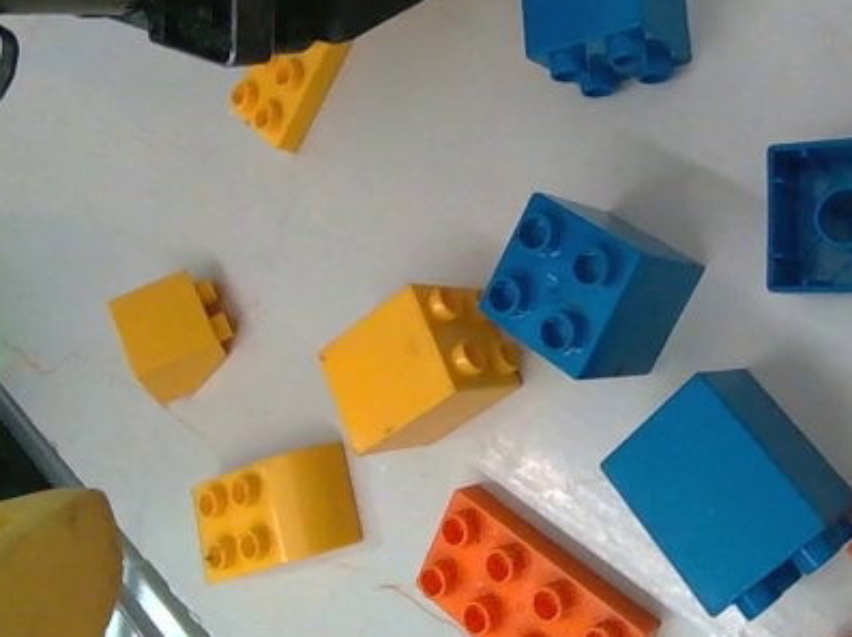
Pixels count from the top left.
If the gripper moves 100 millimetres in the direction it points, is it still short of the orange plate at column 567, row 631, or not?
no
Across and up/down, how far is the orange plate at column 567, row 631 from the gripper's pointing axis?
Move 9 millimetres right and 110 millimetres down.
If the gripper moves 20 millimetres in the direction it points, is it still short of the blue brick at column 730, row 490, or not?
yes
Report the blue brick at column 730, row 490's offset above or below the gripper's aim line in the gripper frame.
It's 50 millimetres down.
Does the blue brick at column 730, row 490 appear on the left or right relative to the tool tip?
Right, I think.
